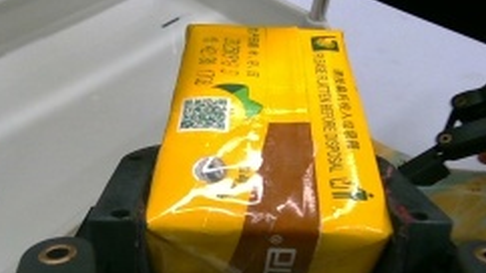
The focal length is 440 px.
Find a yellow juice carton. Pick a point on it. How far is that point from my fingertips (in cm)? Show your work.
Where the fingertips would meet: pixel (244, 185), depth ~ 11.4 cm
Yellow juice carton: pixel (270, 221), depth ~ 7.2 cm
Ahead = object depth - fingertip depth = 7.2 - 11.4 = -4.2 cm
Right of the fingertips ~ 0.1 cm
Down from the fingertips ~ 0.3 cm
Total distance = sqrt(ahead**2 + right**2 + down**2) = sqrt((-4.2)**2 + 0.1**2 + 0.3**2) = 4.2 cm
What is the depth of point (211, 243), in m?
0.074
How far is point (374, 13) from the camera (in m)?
0.487
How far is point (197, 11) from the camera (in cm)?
39.7
